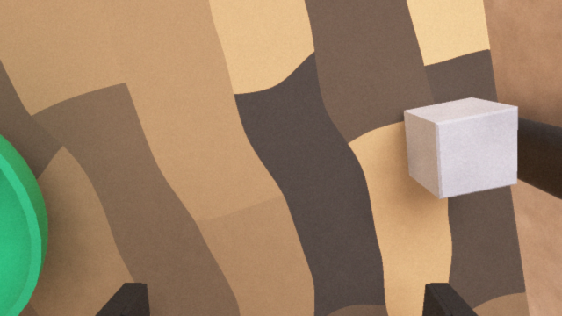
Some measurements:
<question>how far is it the cube seen at (462, 146) to pixel (153, 251)</question>
<answer>around 126 mm</answer>
<question>From this vantage point, how far off is the cube seen at (462, 146)?</question>
<answer>around 114 mm</answer>
<question>If I'm looking through this camera, how far away is pixel (153, 251)?</question>
<answer>around 148 mm</answer>
<question>Please compare pixel (429, 202) and pixel (32, 110) and say which is nearer to the camera.</question>
<answer>pixel (32, 110)</answer>
